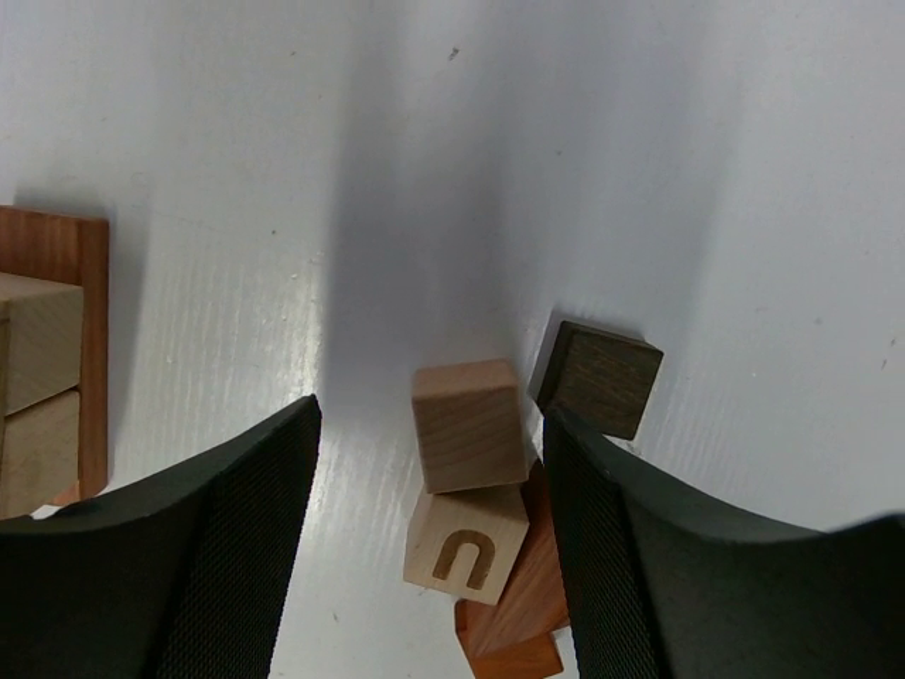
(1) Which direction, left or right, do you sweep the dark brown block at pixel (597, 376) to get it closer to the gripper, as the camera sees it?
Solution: Left.
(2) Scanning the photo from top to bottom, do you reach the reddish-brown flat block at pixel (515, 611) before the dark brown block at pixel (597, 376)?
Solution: No.
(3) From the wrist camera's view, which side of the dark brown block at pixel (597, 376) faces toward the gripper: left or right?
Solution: Left.
